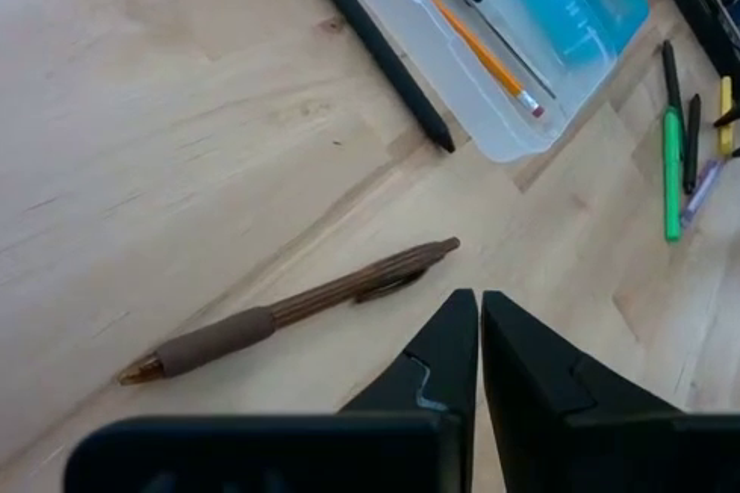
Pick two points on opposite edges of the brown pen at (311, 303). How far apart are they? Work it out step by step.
Real size ≈ 14.5 cm
Opposite edges: (119, 379), (457, 247)
Size in pixels = sqrt((457 - 119)^2 + (379 - 247)^2) = 363 px
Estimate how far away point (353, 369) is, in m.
0.183
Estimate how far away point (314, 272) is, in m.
0.187
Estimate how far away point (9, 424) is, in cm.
12.2
